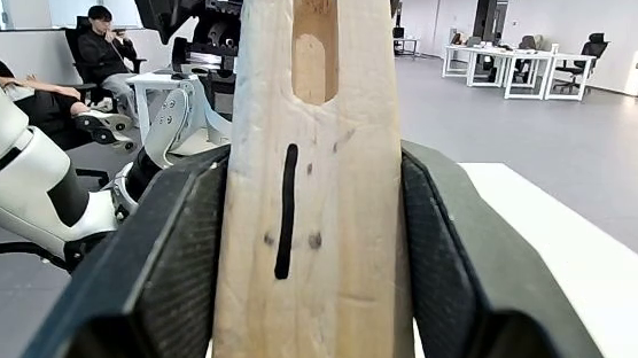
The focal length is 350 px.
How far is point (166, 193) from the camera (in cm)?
6.7
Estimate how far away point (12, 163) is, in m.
0.25
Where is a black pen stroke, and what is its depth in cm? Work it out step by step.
Pixel: (284, 212)
Edge pixels: (281, 279), (293, 143)
Apparent size = sqrt((293 - 281)^2 + (279 - 143)^2) = 137 px
Real size ≈ 2.9 cm
Depth = focal length * real size / apparent size = 350 * 2.9 / 137 = 7.4 cm
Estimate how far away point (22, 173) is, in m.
0.26
